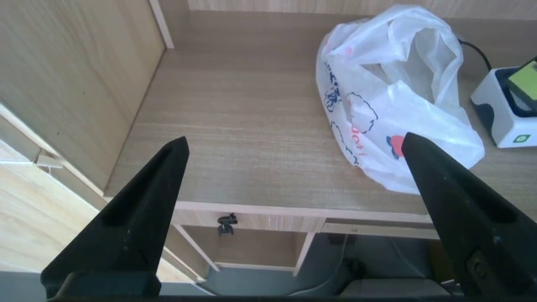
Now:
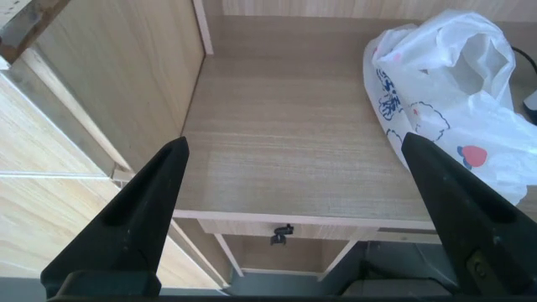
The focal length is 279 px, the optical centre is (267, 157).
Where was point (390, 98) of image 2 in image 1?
[334, 90]
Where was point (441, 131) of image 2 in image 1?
[372, 121]
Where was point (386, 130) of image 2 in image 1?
[330, 122]
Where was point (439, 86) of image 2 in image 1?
[369, 77]
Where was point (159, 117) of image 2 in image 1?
[100, 107]
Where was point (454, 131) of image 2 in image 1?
[382, 121]
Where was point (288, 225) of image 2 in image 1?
[231, 214]
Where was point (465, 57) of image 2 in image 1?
[418, 52]
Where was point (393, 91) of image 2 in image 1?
[334, 83]
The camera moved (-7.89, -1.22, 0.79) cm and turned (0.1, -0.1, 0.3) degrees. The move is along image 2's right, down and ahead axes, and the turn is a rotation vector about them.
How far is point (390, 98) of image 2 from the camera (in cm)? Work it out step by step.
Match in image 1: (334, 90)
Lens distortion: small
Corrected for the turn = (334, 90) rotated by (-0.1, 0.1, -0.3) degrees = (334, 90)
Shift in x = 334 − 390 = -56 px
Pixels from centre = 334 − 267 = 67 px
Depth = (focal length × move right − pixels from centre × move ahead) ÷ shift = (279 × (-7.89) − 67 × 0.79) ÷ (-56) = (-2201.31 − 52.93) ÷ (-56) = -2254.24 ÷ (-56) = 40.3 cm
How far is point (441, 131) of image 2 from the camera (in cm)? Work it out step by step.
Match in image 1: (372, 121)
Lens distortion: small
Corrected for the turn = (372, 121) rotated by (-0.1, 0.1, -0.3) degrees = (372, 121)
Shift in x = 372 − 441 = -69 px
Pixels from centre = 372 − 267 = 105 px
Depth = (focal length × move right − pixels from centre × move ahead) ÷ shift = (279 × (-7.89) − 105 × 0.79) ÷ (-69) = (-2201.31 − 82.95) ÷ (-69) = -2284.26 ÷ (-69) = 33.1 cm
